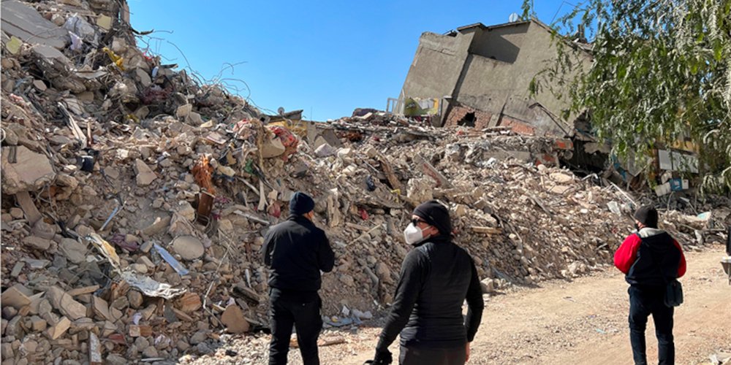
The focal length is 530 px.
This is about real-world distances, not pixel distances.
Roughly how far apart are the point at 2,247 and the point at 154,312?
154 cm

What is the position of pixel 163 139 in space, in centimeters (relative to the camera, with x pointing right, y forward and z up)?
(-281, 743, 59)

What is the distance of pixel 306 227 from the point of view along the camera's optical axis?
4074 mm

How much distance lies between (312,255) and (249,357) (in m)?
1.70

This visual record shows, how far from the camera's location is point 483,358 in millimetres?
5195

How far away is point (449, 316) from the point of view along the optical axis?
112 inches

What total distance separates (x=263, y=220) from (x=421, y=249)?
4595mm

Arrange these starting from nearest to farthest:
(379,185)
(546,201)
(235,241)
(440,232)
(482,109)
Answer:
(440,232) → (235,241) → (379,185) → (546,201) → (482,109)

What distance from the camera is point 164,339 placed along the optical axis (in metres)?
5.11

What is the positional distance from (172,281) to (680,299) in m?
4.75

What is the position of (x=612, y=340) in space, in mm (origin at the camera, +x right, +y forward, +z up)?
(2748, 5934, -1758)

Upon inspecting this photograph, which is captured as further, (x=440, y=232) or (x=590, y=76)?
(x=590, y=76)

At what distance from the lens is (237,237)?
22.1ft

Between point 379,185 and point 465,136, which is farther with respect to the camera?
point 465,136

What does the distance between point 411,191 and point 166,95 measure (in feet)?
16.0

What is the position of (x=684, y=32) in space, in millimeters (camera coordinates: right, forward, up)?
(2840, 4754, 1337)

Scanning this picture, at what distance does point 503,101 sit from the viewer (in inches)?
822

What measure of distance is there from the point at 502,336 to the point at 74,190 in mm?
5083

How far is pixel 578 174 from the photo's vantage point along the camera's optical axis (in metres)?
18.2

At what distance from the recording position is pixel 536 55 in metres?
20.2

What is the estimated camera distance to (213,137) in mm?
7621

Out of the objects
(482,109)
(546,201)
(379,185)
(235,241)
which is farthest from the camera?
(482,109)

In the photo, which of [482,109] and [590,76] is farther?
[482,109]
